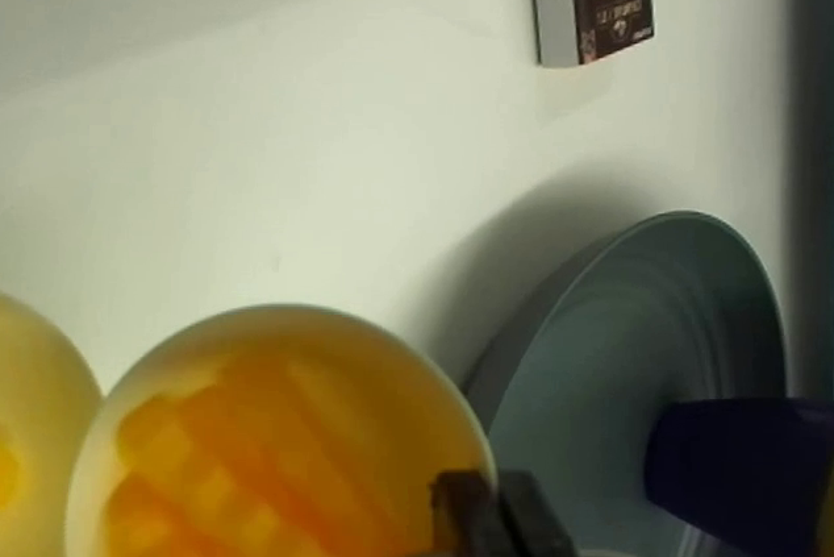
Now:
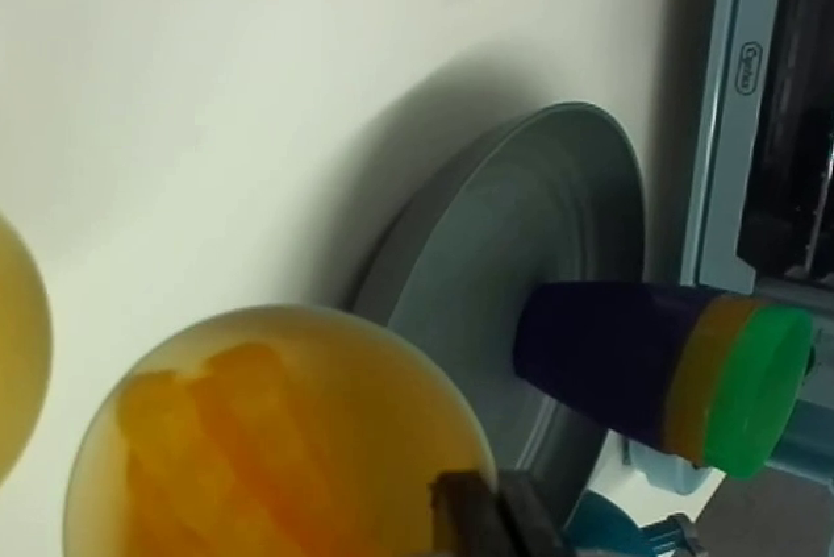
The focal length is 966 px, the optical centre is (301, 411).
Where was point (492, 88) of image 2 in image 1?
[596, 205]
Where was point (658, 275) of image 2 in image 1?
[805, 391]
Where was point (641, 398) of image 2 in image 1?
[791, 523]
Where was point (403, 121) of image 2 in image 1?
[500, 240]
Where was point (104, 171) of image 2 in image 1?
[183, 294]
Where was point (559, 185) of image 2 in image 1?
[680, 299]
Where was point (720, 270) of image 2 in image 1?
out of view
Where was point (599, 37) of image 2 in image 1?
[713, 151]
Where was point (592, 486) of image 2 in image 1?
out of view
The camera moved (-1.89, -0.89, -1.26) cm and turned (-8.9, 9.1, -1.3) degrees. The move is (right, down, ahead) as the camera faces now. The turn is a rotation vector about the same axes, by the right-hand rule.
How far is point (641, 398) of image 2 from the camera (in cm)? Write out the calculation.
Same point in image 1: (791, 523)
Lens distortion: small
With the camera's turn undone = (791, 523) rotated by (8.9, -9.1, 1.3) degrees = (608, 378)
Disparity in x = 608 - 641 = -33 px
Pixels from centre = 608 - 301 = 307 px
Depth = (focal length × move right - pixels from centre × move ahead) / disparity = (966 × (-1.89) - 307 × (-1.26)) / (-33) = (-1825.74 - (-386.82)) / (-33) = -1438.92 / (-33) = 43.6 cm
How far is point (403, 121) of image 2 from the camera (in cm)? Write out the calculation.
Same point in image 1: (500, 240)
Lens distortion: small
With the camera's turn undone = (500, 240) rotated by (8.9, -9.1, 1.3) degrees = (354, 88)
Disparity in x = 354 - 403 = -49 px
Pixels from centre = 354 - 301 = 53 px
Depth = (focal length × move right - pixels from centre × move ahead) / disparity = (966 × (-1.89) - 53 × (-1.26)) / (-49) = (-1825.74 - (-66.78)) / (-49) = -1758.96 / (-49) = 35.9 cm
